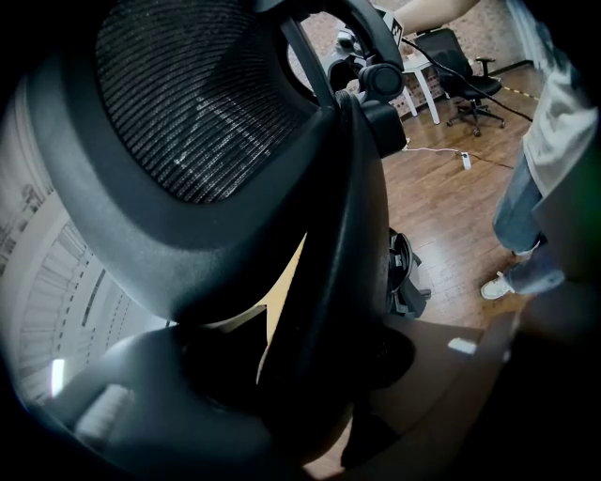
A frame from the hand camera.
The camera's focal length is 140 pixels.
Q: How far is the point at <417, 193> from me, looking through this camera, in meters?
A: About 1.016 meters.
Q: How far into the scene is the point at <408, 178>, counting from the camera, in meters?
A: It's 1.138 meters away.
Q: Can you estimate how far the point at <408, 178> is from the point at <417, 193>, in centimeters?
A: Around 23.5 centimeters.
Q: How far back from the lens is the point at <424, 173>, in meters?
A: I'd estimate 1.018 meters.
